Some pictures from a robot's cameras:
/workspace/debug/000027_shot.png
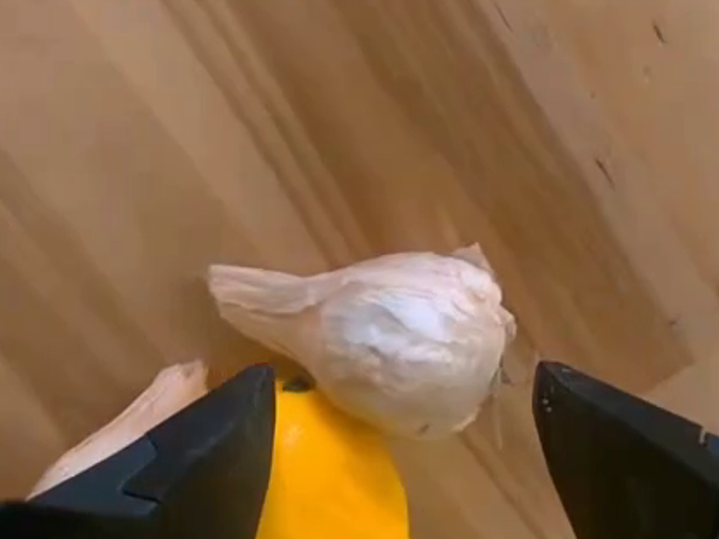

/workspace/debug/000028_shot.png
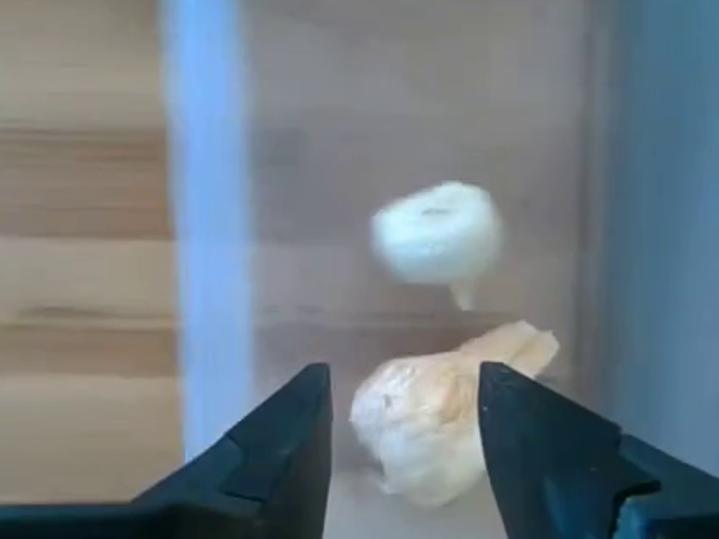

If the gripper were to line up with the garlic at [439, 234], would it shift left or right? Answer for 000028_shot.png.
Right
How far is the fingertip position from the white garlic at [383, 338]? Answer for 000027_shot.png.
~1.1 centimeters
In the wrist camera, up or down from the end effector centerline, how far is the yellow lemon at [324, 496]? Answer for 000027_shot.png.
Down: 2.4 centimeters
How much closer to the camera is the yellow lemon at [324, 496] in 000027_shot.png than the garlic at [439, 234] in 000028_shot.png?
6.3 centimeters
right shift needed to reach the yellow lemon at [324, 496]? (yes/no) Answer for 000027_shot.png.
No
